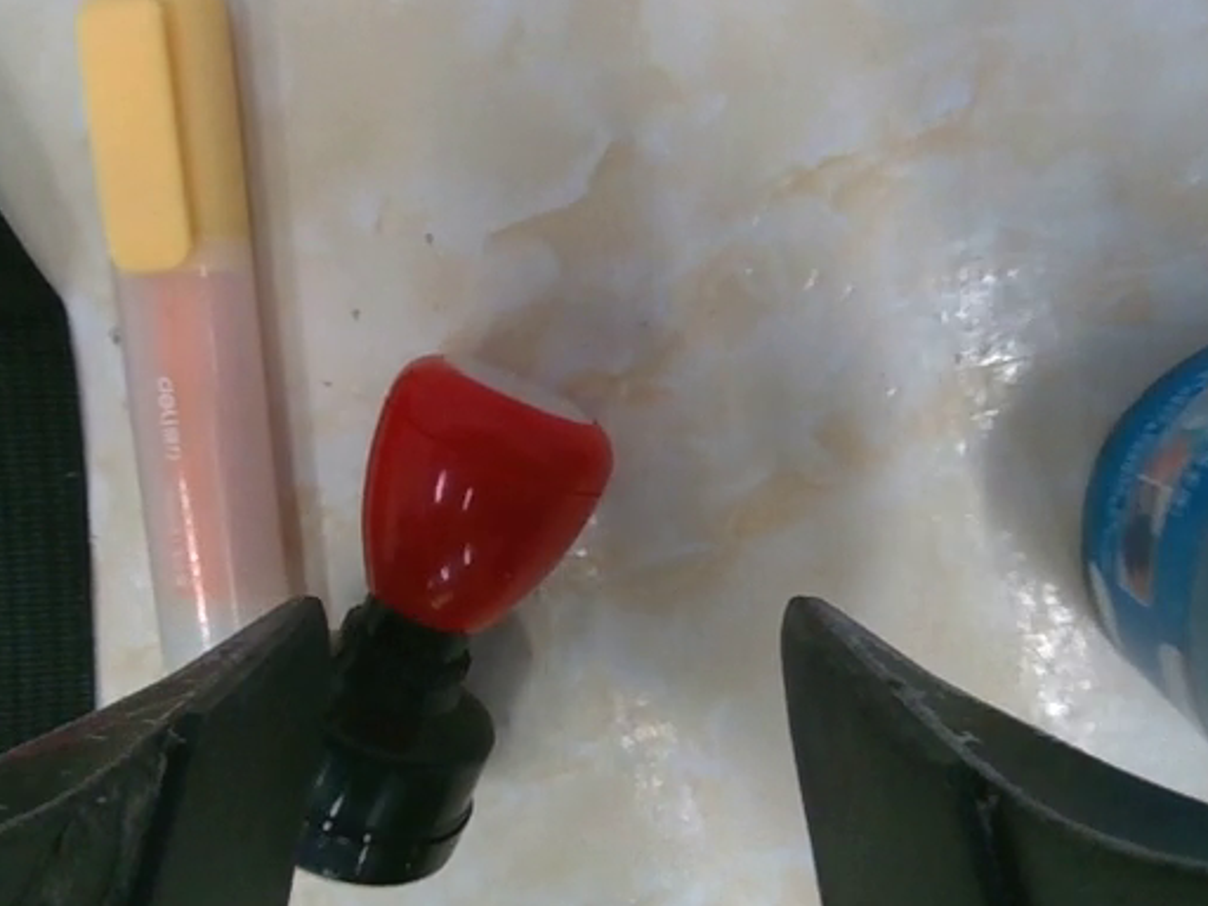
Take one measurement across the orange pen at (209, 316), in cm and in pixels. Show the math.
Physical span ≈ 2.2 cm
Endpoints: (123, 328), (257, 310)
Span in pixels = √((257 - 123)² + (328 - 310)²) = 135 px
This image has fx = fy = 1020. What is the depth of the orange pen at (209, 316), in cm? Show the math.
Depth = focal length × physical span / span in pixels = 1020 × 2.2 / 135 = 16.6 cm
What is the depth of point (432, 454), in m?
0.145
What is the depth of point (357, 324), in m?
0.175
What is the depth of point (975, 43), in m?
0.152
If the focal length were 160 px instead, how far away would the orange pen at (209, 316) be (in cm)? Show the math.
Depth = focal length × physical span / span in pixels = 160 × 2.2 / 135 = 2.6 cm
